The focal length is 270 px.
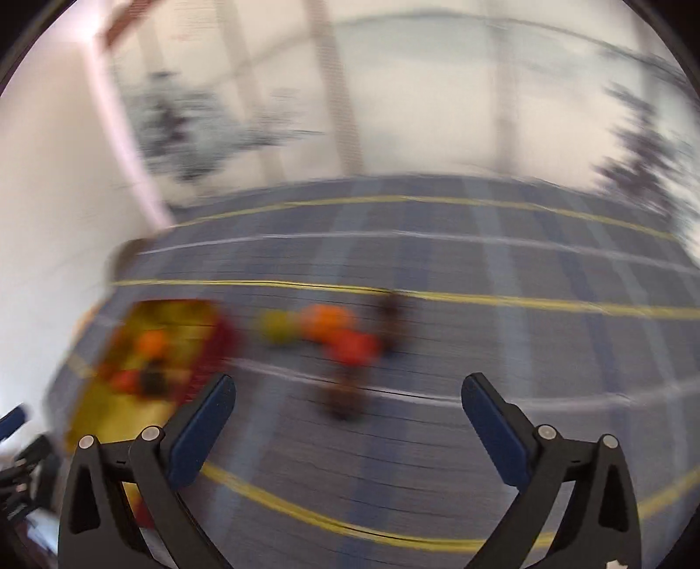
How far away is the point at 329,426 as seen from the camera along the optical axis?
0.615 ft

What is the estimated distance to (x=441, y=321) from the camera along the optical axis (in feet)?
0.78

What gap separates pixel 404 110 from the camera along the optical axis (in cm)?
63.6

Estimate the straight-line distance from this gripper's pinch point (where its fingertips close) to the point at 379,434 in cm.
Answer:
8.1

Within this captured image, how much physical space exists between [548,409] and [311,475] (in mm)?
186

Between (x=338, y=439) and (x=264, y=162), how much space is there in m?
1.21

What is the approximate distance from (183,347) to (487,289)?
34.6cm

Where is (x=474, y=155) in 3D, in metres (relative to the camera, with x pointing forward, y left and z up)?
(0.671, -0.383, 0.431)

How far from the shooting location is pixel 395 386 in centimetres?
20.2

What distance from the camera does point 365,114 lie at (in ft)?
2.22

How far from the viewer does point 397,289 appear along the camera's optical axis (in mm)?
276

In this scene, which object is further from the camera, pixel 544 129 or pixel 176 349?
pixel 544 129

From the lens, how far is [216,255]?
41.4 centimetres

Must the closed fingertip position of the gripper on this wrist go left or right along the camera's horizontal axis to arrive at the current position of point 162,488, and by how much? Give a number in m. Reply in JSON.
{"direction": "left", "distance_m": 0.045}

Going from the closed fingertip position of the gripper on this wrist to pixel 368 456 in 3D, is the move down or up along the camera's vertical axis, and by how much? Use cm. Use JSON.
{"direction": "down", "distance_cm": 7.5}

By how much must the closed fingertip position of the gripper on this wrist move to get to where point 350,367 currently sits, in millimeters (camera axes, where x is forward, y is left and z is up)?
(80, 0, -19)

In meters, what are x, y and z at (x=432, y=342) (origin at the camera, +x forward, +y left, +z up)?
(0.224, -0.073, -0.039)

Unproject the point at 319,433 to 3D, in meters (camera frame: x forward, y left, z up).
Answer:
(0.185, 0.022, -0.103)

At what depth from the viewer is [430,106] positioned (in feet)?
1.98

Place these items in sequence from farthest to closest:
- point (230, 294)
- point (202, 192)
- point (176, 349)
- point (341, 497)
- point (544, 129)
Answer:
point (202, 192) → point (544, 129) → point (230, 294) → point (176, 349) → point (341, 497)

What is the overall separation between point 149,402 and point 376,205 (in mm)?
424

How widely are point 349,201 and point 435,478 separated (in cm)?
42.1

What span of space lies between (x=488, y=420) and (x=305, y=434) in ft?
0.49

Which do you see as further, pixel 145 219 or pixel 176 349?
pixel 145 219

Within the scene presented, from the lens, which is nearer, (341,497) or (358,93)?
(341,497)

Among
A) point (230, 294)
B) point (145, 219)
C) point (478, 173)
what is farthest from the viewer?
point (145, 219)

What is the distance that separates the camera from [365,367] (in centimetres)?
21.9
